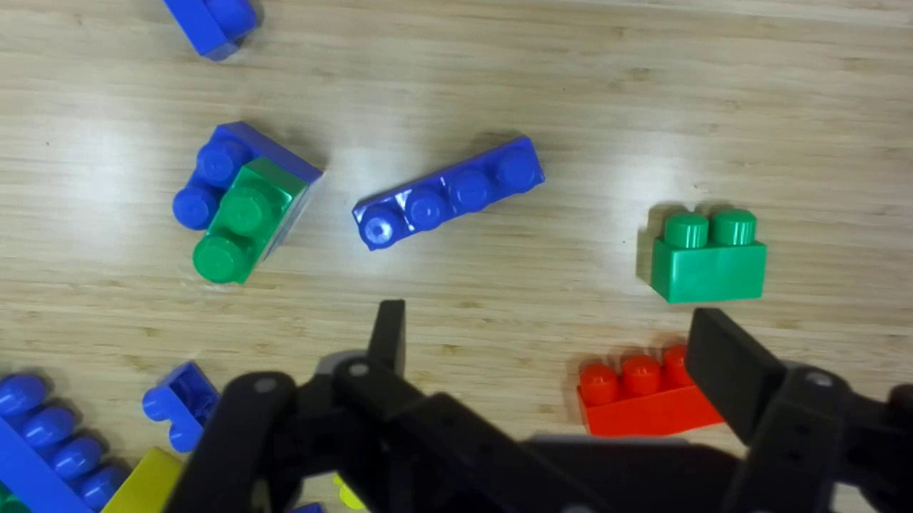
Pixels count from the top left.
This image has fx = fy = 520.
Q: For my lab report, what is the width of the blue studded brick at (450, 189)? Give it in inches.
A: ~1.3 inches
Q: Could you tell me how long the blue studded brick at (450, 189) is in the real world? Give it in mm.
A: ~123 millimetres
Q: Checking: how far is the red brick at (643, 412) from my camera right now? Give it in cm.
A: ~40.7 centimetres
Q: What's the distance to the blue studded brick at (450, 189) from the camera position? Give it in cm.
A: ~33.9 centimetres
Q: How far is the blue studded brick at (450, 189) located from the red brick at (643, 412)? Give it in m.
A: ~0.233 metres
